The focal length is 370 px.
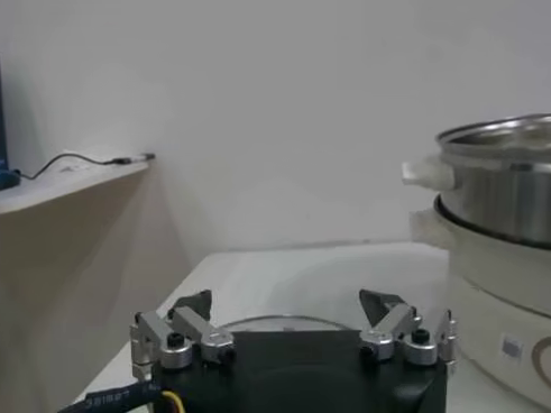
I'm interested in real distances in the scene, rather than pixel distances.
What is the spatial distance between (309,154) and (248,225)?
18.5 centimetres

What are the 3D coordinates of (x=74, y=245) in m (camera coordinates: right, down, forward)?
(-0.457, 0.088, 0.822)

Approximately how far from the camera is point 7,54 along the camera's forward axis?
74.1 cm

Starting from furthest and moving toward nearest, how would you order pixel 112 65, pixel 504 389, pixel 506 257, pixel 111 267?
1. pixel 111 267
2. pixel 112 65
3. pixel 504 389
4. pixel 506 257

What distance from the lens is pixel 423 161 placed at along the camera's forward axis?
36.2cm

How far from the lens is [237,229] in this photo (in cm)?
74.3

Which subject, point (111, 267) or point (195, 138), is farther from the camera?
point (111, 267)

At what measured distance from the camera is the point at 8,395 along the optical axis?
0.988 m

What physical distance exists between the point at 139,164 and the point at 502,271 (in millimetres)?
612

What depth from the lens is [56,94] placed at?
2.438ft

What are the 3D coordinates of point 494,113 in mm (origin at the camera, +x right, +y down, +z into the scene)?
(357, -151, 607)

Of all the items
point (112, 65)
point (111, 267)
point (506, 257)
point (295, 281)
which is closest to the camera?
point (506, 257)

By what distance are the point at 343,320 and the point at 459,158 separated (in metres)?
0.251

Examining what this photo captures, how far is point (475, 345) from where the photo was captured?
33.7cm

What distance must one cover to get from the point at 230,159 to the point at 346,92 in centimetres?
24.5

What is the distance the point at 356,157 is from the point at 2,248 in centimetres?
84.3

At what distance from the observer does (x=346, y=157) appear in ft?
2.198

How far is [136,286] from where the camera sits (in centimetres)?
82.0

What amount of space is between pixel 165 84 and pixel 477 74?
544 mm

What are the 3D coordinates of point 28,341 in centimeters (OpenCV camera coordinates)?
(-63.5, 34.7, 92.0)

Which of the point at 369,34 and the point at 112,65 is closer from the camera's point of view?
the point at 369,34

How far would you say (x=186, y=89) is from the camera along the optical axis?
2.269 ft

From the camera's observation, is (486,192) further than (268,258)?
No
